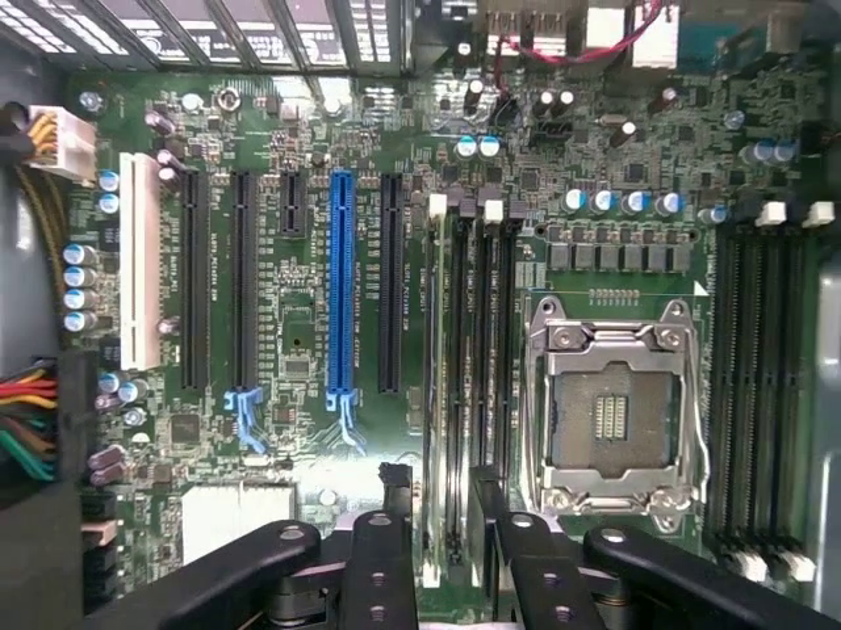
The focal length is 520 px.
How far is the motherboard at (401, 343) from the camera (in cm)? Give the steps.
Physical size ≈ 30.5 cm
Edge pixels: (98, 349), (807, 337)
Size in pixels = √((807 - 98)² + (349 - 337)²) = 709 px
Depth = focal length × physical size / size in pixels = 520 × 30.5 / 709 = 22.4 cm
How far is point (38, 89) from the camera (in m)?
0.205
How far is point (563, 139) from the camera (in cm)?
21.3
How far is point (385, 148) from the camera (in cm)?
21.8
